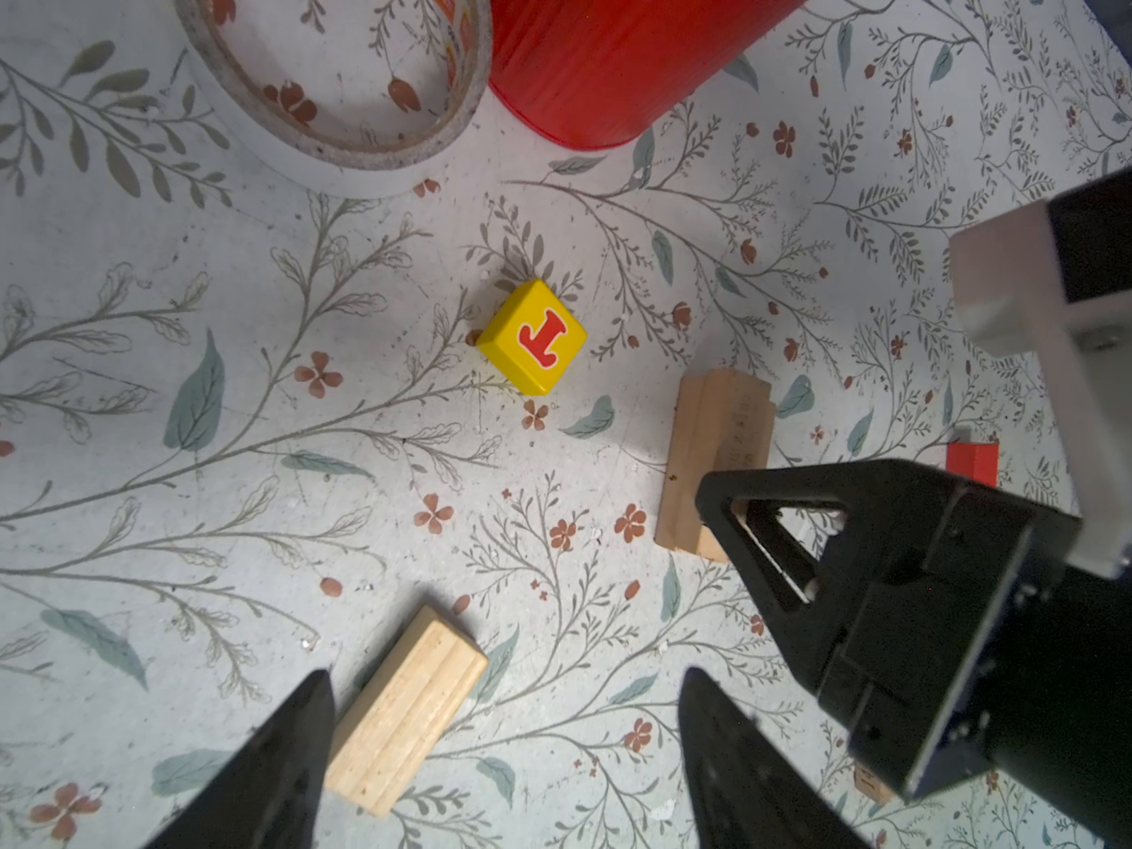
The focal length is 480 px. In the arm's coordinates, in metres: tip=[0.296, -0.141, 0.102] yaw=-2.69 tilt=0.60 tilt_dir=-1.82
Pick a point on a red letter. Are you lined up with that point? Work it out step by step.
Red letter: pixel (554, 328)
Where the gripper would land if lowered straight down: (402, 566)
Error right in the picture ≈ 0.051 m
Error up in the picture ≈ 0.083 m
Picture right, in the arm's axes = (cos(yaw), sin(yaw)) = (cos(-2.69), sin(-2.69)) = (-0.900, -0.436)
Picture up, in the arm's axes = (-sin(yaw), cos(yaw)) = (0.436, -0.900)
Move = error right × picture right + error up × picture up = 0.051 × (-0.900, -0.436) + 0.083 × (0.436, -0.900) = (-0.010, -0.097) m
Target = tip + move = (0.296, -0.141) + (-0.010, -0.097) = (0.286, -0.238) m
Length of the move = √((-0.010)² + (-0.097)²) = 0.098 m
Lined up (within 0.02 m)? 0.098 ≥ 0.02, so no
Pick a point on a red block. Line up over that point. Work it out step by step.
Red block: pixel (973, 461)
Where the gripper would land if lowered straight down: (402, 566)
Error right in the picture ≈ 0.370 m
Error up in the picture ≈ 0.022 m
Picture right, in the arm's axes = (cos(yaw), sin(yaw)) = (cos(-2.69), sin(-2.69)) = (-0.900, -0.436)
Picture up, in the arm's axes = (-sin(yaw), cos(yaw)) = (0.436, -0.900)
Move = error right × picture right + error up × picture up = 0.370 × (-0.900, -0.436) + 0.022 × (0.436, -0.900) = (-0.323, -0.181) m
Target = tip + move = (0.296, -0.141) + (-0.323, -0.181) = (-0.027, -0.322) m
Length of the move = √((-0.323)² + (-0.181)²) = 0.370 m
Lined up already (within 0.02 m)? 0.370 ≥ 0.02, so no
